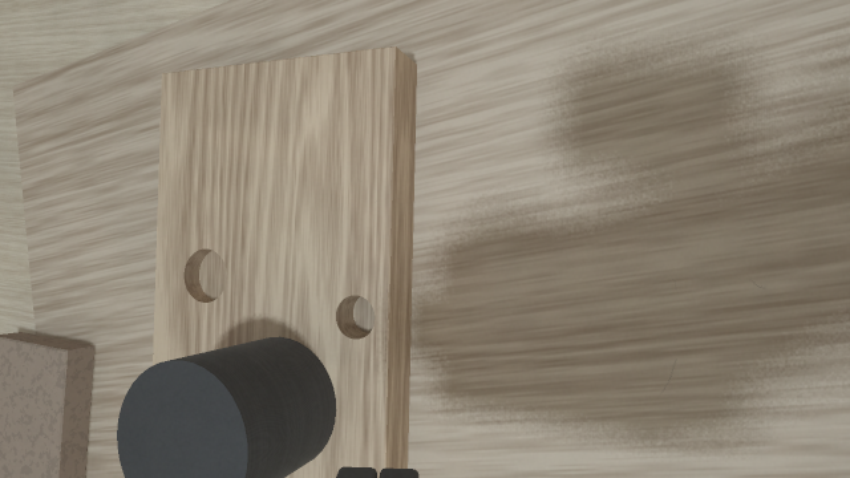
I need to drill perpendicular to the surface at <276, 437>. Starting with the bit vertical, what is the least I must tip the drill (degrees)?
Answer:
90
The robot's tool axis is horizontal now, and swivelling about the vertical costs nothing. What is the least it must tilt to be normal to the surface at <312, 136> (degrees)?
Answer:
90
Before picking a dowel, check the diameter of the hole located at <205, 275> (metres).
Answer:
0.02
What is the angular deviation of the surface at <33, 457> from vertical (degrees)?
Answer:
90
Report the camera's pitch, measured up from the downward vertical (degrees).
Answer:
21
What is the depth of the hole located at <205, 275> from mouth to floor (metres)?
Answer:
0.01
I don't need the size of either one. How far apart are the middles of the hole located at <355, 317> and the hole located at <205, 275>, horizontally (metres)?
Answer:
0.07
